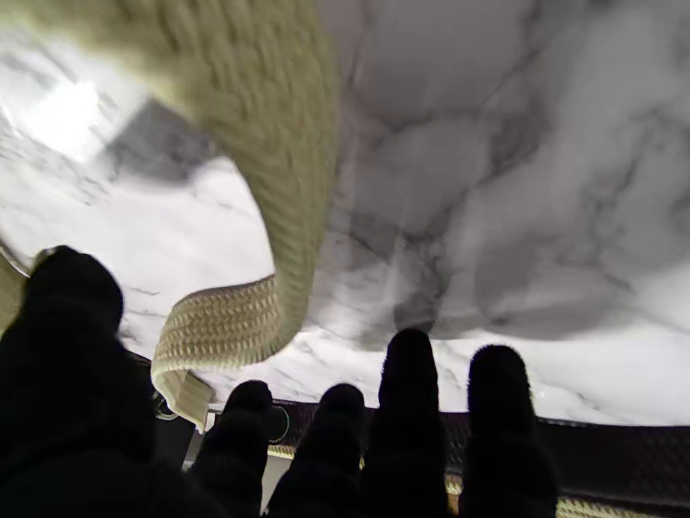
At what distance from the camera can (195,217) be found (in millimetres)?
120

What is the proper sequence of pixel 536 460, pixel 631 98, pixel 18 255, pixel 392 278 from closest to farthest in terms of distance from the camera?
pixel 631 98
pixel 536 460
pixel 392 278
pixel 18 255

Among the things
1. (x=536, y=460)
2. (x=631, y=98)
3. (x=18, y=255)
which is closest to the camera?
(x=631, y=98)

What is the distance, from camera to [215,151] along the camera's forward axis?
3.72 inches

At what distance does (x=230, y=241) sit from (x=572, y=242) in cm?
9.1

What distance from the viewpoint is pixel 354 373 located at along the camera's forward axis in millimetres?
228

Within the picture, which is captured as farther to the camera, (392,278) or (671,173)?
(392,278)

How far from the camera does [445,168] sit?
8.8 cm

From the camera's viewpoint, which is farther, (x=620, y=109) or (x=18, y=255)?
(x=18, y=255)

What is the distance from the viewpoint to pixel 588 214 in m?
0.092

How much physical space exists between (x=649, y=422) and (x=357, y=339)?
0.135 m

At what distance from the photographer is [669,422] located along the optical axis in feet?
0.625

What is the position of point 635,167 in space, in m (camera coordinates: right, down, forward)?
(0.051, -0.016, 0.080)

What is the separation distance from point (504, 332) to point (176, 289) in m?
0.128

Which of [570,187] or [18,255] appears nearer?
[570,187]

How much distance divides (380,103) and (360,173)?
1.8 cm

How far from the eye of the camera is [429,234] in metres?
0.107

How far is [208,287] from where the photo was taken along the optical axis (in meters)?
0.151

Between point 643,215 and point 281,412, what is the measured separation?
0.293 m

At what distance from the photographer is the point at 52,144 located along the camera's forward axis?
10.3cm

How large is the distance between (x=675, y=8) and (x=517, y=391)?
90mm

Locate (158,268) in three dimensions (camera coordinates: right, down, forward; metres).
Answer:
(-0.072, 0.004, 0.153)

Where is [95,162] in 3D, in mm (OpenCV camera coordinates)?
(-67, -26, 106)
